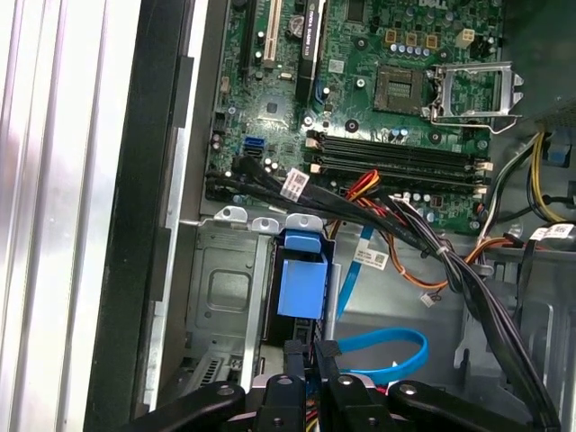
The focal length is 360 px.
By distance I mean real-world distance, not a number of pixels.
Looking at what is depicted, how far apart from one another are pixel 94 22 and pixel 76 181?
14.8 cm

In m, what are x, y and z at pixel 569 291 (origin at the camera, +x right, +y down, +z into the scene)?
(0.173, 0.043, 0.215)

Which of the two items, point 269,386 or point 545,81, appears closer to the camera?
point 269,386

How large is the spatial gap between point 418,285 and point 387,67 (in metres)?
0.198

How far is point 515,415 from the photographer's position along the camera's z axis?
25.3 centimetres

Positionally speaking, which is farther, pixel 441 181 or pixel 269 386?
pixel 441 181

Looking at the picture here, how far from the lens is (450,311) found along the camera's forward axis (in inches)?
12.86

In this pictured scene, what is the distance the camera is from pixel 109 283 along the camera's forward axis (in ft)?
0.484

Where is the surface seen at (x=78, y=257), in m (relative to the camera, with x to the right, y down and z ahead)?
(-0.187, 0.034, 0.321)

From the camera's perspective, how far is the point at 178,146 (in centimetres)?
15.7

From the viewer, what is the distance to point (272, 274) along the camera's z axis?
0.171 meters

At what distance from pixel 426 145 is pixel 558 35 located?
0.117 metres

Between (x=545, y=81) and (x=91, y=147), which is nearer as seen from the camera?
(x=545, y=81)

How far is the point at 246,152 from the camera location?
0.302 m

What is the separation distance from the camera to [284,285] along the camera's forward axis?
6.60 inches

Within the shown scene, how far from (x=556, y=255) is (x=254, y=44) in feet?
0.911

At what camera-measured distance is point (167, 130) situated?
15.2cm

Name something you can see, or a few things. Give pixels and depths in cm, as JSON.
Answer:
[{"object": "disk", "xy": [299, 283], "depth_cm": 16.8}]
